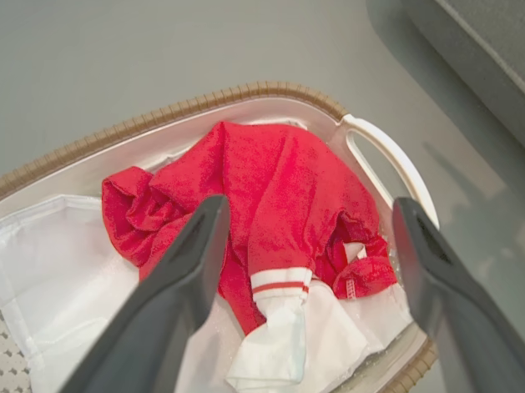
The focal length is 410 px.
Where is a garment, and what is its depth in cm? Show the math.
Position in the image: (300, 201)
Edge pixels: (201, 138), (301, 341)
Size in the image = sqrt((301 - 201)^2 + (341 - 138)^2) = 226 px
True size: about 15.8 cm
Depth = focal length * true size / size in the image = 410 * 15.8 / 226 = 28.7 cm
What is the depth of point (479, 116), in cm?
52.3
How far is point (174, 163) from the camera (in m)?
0.290
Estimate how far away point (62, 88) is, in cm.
44.4
